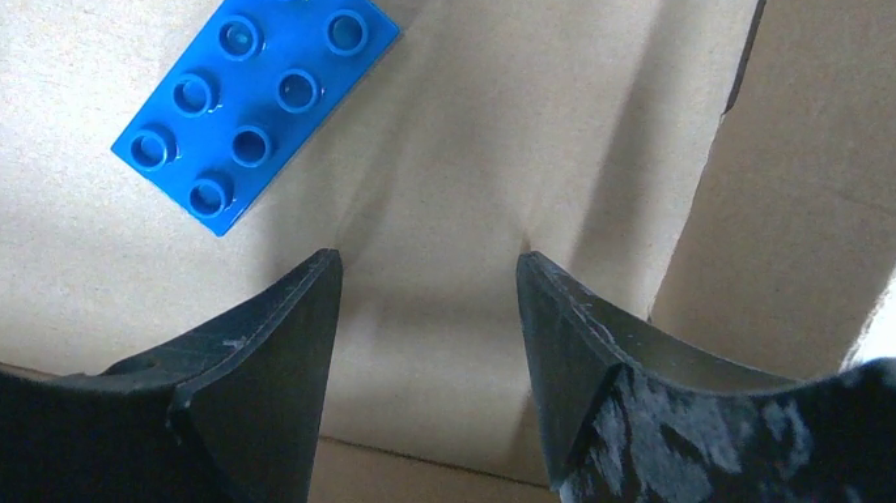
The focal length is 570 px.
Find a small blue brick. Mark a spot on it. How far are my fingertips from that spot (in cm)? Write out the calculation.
Where the fingertips would meet: pixel (428, 265), depth ≈ 14.9 cm
Small blue brick: pixel (293, 38), depth ≈ 12.4 cm
Ahead = object depth - fingertip depth = 12.4 - 14.9 = -2.5 cm
Right of the fingertips ≈ -2.9 cm
Down from the fingertips ≈ -5.3 cm
Distance = sqrt(ahead^2 + right^2 + down^2) = sqrt((-2.5)^2 + (-2.9)^2 + (-5.3)^2) = 6.5 cm
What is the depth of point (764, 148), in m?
0.123
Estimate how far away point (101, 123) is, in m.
0.148
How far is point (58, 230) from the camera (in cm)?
15.6
